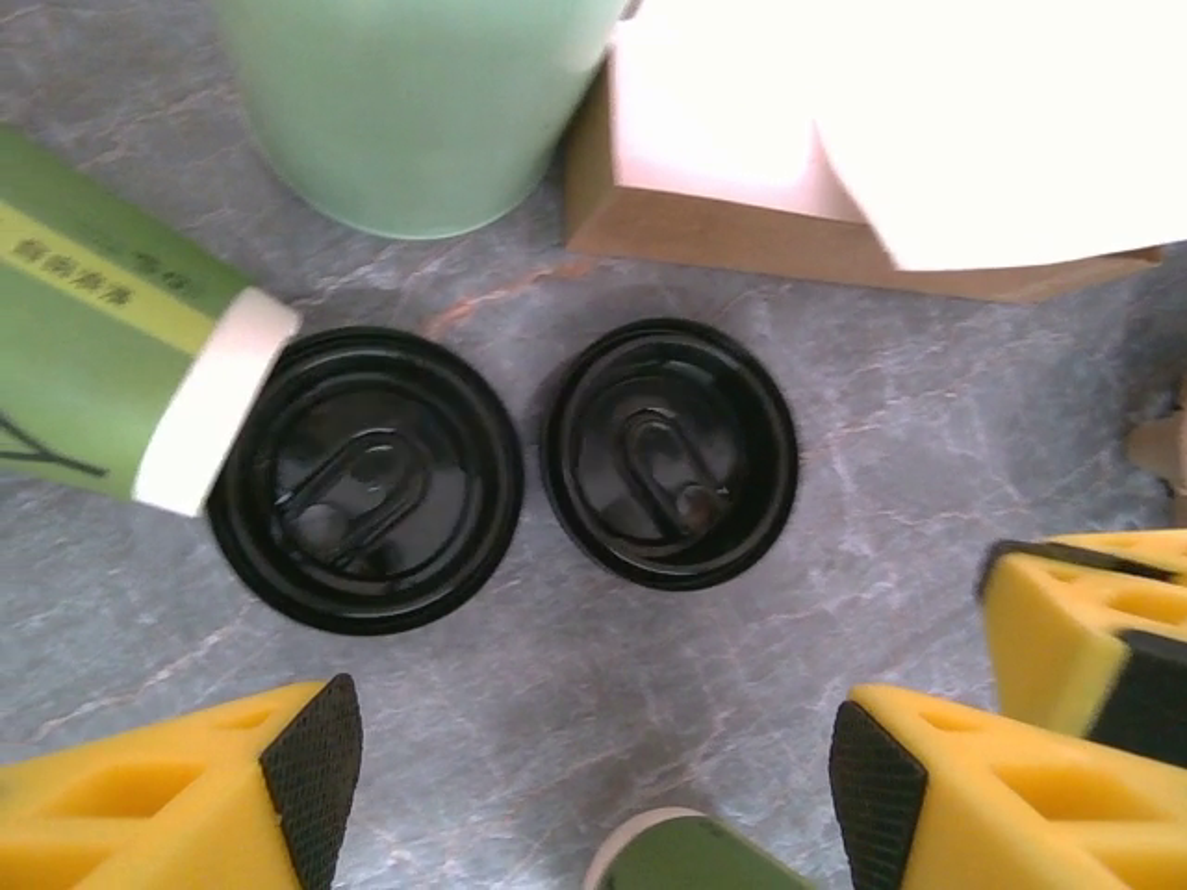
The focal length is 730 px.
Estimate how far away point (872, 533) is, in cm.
28.4
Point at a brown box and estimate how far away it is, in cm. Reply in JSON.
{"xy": [612, 217], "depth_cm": 22.5}
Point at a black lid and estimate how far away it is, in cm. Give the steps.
Position in the image: (368, 492)
Edges: (306, 624), (444, 349)
Size in the image = sqrt((444 - 306)^2 + (624 - 349)^2) = 308 px
Real size: about 8.9 cm
Depth = focal length * real size / size in the image = 730 * 8.9 / 308 = 21.1 cm
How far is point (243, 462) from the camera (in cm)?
20.3
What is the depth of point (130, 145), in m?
0.22
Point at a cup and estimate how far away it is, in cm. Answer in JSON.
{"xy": [141, 347], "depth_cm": 15.8}
